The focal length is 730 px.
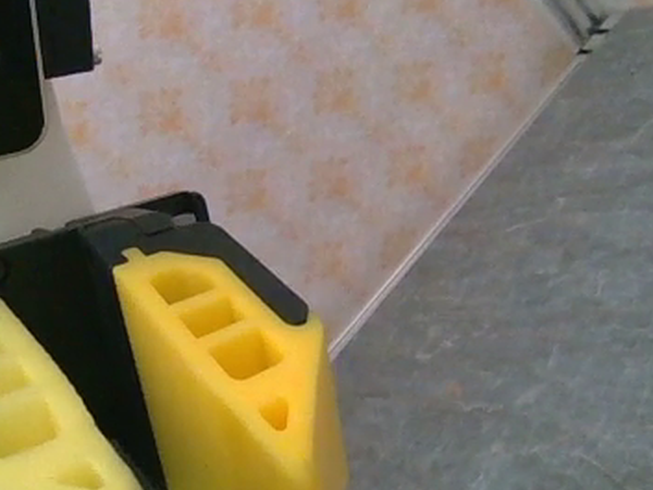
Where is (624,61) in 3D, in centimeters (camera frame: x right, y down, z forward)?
(28.5, -17.5, 73.4)

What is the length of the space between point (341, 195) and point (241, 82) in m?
0.168

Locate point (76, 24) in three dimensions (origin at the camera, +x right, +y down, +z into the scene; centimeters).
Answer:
(-5.3, -4.6, 15.0)

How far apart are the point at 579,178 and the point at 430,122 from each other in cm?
22.2

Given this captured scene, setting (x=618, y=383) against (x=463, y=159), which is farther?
(x=463, y=159)

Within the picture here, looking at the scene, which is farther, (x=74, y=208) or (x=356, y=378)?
(x=356, y=378)

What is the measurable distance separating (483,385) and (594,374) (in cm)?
9.1

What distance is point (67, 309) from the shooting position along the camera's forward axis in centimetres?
14.9

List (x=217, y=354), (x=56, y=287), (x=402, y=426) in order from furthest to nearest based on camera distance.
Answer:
(x=402, y=426), (x=56, y=287), (x=217, y=354)

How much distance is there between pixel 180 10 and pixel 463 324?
1.332ft

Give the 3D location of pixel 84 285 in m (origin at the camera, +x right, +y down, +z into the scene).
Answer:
(-0.052, 0.009, 0.150)

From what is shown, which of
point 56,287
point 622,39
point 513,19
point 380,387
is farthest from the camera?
point 513,19

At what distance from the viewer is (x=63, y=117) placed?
692 mm

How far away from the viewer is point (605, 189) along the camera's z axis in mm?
626

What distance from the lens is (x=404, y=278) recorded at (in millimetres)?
755

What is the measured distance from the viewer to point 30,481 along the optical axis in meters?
0.088

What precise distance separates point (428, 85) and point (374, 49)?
0.077 meters

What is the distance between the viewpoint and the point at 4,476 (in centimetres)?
8.9

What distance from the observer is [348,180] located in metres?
0.819

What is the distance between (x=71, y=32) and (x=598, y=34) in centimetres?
78.9

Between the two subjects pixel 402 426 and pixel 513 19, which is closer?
pixel 402 426

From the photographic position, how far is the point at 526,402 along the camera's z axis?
53.1 centimetres

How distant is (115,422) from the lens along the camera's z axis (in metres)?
0.156
